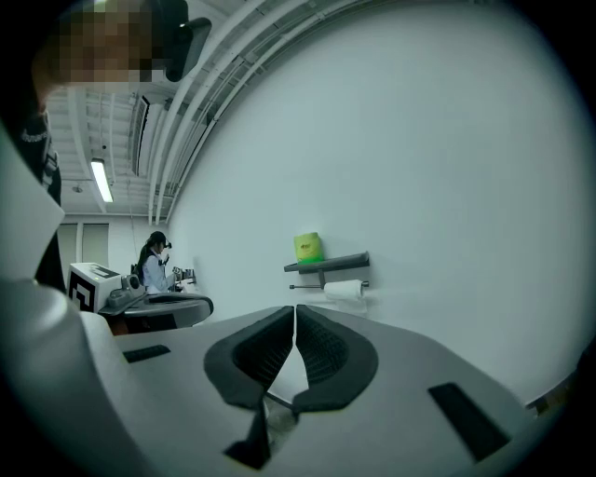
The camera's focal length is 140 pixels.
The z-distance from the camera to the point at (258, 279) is 76.8 cm.
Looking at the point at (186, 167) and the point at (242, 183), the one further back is the point at (186, 167).
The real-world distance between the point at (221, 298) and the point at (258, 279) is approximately 61.3 cm.
